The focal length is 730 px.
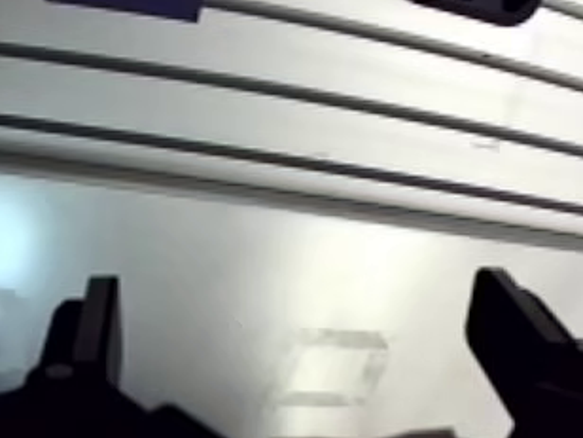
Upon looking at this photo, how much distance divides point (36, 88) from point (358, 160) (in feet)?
0.70

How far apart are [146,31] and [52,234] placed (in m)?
0.16

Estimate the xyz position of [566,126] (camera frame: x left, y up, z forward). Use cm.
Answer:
(-20.1, 6.5, 49.6)

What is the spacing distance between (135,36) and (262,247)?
176 mm

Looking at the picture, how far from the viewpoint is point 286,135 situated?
0.47m

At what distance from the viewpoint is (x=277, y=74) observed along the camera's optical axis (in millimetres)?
438

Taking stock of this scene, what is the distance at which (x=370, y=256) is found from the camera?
1.738ft

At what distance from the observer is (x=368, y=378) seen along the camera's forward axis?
616mm

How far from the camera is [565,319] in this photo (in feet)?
2.01

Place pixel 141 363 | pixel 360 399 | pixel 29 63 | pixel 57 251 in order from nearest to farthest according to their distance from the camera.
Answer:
pixel 29 63
pixel 57 251
pixel 141 363
pixel 360 399

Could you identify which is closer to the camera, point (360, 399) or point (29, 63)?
point (29, 63)

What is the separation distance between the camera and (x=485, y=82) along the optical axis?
0.46 metres

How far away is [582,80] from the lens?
48.0 centimetres

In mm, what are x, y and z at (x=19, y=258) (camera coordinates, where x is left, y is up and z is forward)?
(189, -28, 483)

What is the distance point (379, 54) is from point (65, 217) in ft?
0.75

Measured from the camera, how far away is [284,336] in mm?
570

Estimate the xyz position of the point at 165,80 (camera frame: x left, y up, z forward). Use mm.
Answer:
(75, 84, 429)

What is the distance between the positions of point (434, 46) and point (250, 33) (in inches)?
4.67

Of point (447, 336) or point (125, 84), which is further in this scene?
point (447, 336)

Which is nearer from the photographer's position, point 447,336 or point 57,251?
point 57,251

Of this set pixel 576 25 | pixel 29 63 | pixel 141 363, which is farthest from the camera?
pixel 141 363

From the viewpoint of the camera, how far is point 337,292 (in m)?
0.55

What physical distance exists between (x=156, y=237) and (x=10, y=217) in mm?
100
